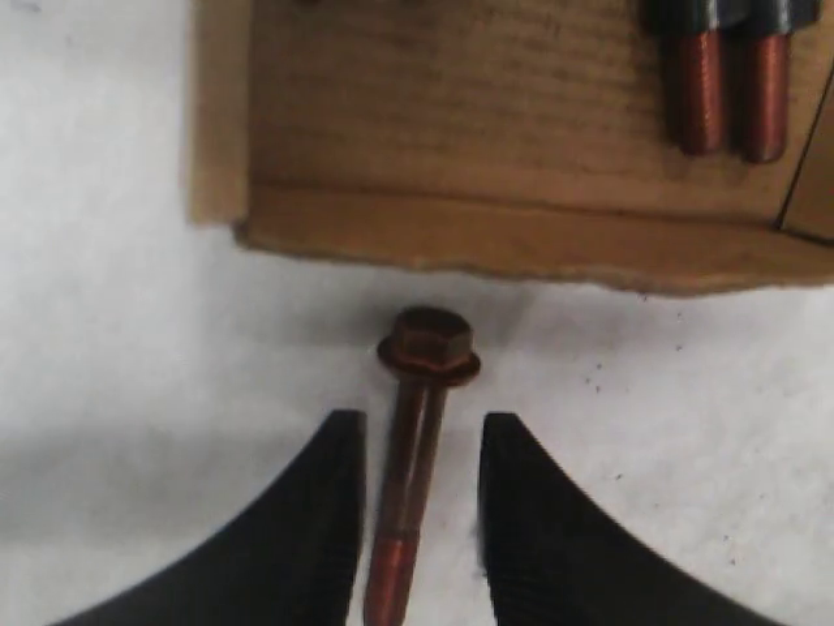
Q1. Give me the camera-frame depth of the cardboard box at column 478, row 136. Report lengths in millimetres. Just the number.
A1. 125

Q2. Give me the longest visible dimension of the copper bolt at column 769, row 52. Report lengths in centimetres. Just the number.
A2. 2.6

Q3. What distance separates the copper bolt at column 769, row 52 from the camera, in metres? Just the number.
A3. 0.133

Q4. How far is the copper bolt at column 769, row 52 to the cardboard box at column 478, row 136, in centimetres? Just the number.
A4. 6.3

